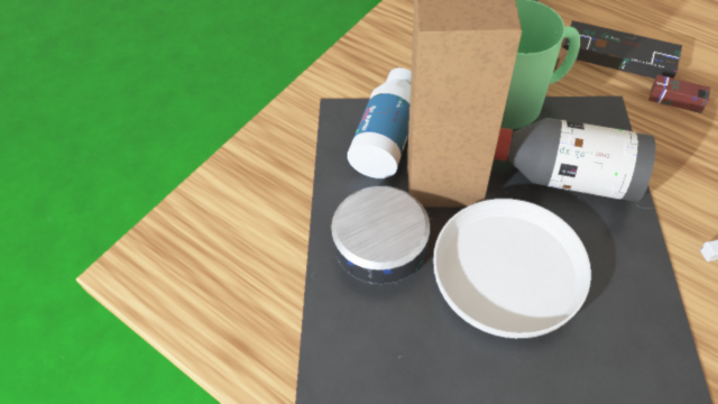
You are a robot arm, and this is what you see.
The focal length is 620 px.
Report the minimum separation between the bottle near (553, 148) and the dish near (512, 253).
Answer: approx. 1.0 inches
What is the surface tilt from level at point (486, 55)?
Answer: approx. 90°
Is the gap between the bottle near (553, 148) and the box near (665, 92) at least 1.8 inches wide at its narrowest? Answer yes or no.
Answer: yes
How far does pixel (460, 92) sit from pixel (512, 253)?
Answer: approx. 6.5 inches
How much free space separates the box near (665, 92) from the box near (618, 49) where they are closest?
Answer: approx. 0.5 inches
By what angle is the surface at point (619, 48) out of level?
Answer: approx. 0°
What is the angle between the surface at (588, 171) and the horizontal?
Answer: approx. 61°
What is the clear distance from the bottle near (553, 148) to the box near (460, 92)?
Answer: approx. 0.4 inches
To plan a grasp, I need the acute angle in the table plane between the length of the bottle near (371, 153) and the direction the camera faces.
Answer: approx. 20°
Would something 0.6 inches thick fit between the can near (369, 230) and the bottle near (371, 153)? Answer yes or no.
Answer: yes
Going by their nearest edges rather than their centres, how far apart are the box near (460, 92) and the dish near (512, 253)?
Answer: approx. 0.3 inches
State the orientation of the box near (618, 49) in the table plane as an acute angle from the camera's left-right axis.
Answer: approx. 23°
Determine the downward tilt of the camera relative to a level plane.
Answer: approx. 55°
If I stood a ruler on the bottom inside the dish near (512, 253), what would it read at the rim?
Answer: approx. 0.7 inches
